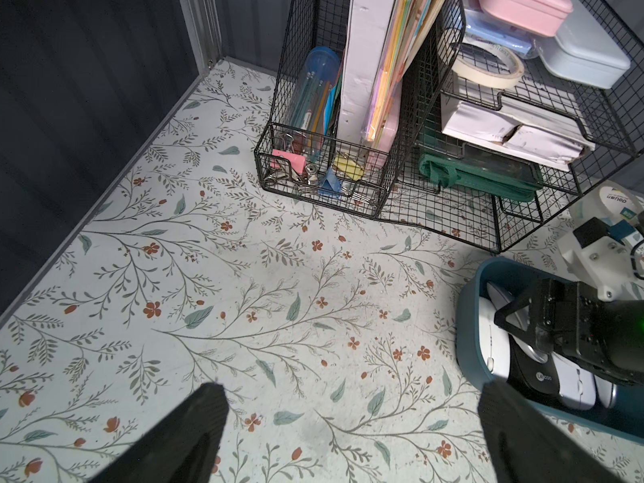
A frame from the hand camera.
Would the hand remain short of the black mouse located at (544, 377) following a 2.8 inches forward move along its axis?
Yes.
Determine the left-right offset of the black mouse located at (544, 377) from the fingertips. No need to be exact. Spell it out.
Right: nine inches.
